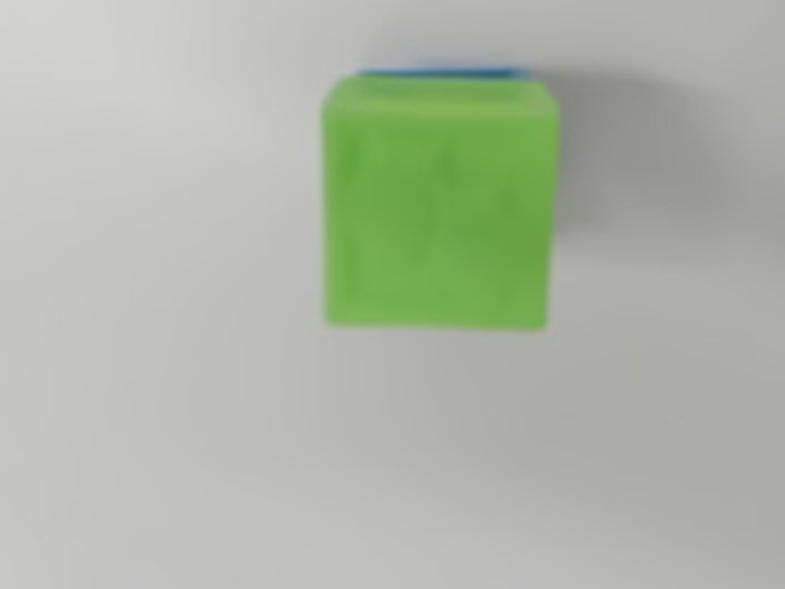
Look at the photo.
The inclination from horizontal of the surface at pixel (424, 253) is 1 deg.
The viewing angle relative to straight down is 17 deg.
